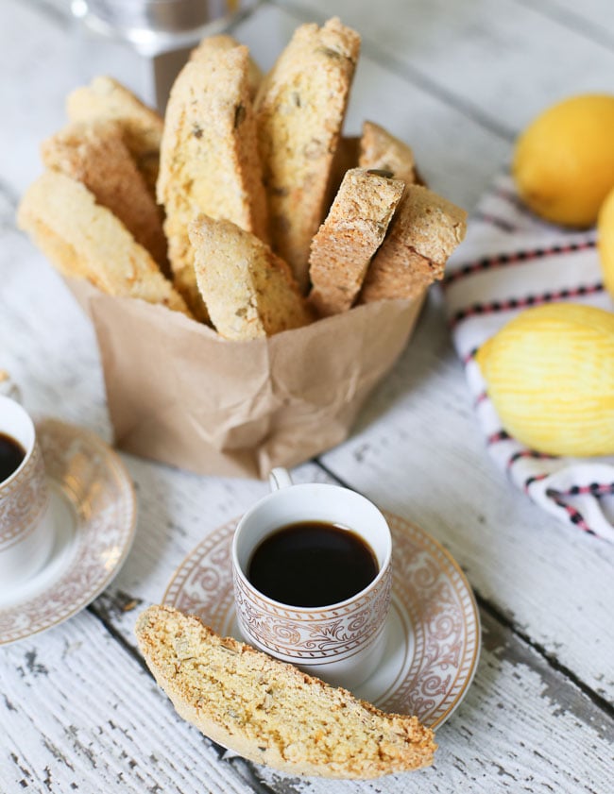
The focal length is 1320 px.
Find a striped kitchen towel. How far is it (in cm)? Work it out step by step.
Location: (497, 296)
Opposite edges: (497, 180), (565, 520)
Size in the image = sqrt((565 - 497)^2 + (520 - 180)^2) = 347 px
Actual size: about 17.1 cm
Depth = focal length * actual size / size in the image = 1320 * 17.1 / 347 = 65.0 cm
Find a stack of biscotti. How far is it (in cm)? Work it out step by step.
Location: (242, 192)
Opposite edges: (38, 180), (461, 211)
Size in the image = sqrt((461 - 38)^2 + (211 - 180)^2) = 424 px
Actual size: about 17.6 cm
Depth = focal length * actual size / size in the image = 1320 * 17.6 / 424 = 54.8 cm
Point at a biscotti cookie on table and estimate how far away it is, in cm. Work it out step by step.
Location: (274, 705)
Opposite edges: (138, 643), (427, 765)
Size in the image = sqrt((427 - 138)^2 + (765 - 643)^2) = 314 px
Actual size: about 11.3 cm
Depth = focal length * actual size / size in the image = 1320 * 11.3 / 314 = 47.5 cm
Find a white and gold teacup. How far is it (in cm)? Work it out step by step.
Location: (327, 625)
Opposite edges: (283, 470), (338, 684)
Size in the image = sqrt((338 - 283)^2 + (684 - 470)^2) = 221 px
Actual size: about 8.1 cm
Depth = focal length * actual size / size in the image = 1320 * 8.1 / 221 = 48.4 cm
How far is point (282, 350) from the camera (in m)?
0.535
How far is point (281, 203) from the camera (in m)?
0.566
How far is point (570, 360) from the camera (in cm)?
55.5
